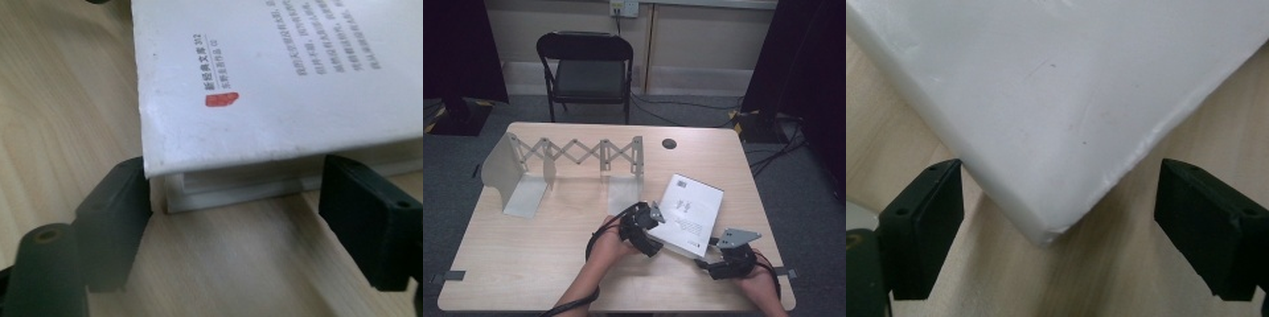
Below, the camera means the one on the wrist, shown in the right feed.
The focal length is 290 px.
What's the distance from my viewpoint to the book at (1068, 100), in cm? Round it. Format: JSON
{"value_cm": 9}
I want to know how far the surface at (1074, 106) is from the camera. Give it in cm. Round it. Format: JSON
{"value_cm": 9}
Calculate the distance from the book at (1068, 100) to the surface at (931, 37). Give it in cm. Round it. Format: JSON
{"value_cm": 5}
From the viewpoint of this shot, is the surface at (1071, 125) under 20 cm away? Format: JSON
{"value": true}
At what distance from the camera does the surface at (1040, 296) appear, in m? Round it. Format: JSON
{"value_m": 0.11}
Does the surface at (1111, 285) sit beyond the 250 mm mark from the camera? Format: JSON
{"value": false}
